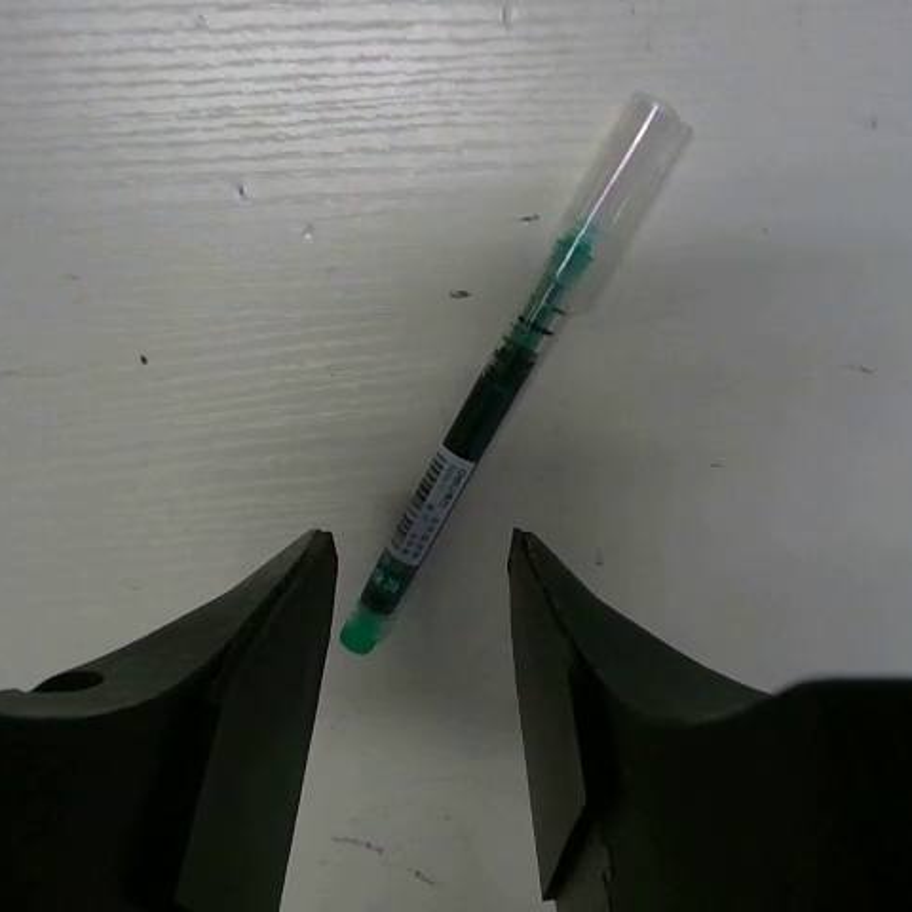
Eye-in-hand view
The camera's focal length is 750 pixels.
Please say if the thin green pen seen at 500,407 is on the left or right of the tool.
Right.
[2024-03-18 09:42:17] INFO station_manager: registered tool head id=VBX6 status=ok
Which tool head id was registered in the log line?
VBX6
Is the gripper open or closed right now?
Your gripper is open, with a clear gap between its two fingers.
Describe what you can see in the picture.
A green pen with a clear cap and a barcode label lies diagonally on a pale, wood-grained surface, with your two dark gripper fingers reaching in from the bottom.
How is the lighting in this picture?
It's rather dim, with a soft glare on the surface toward the top left.
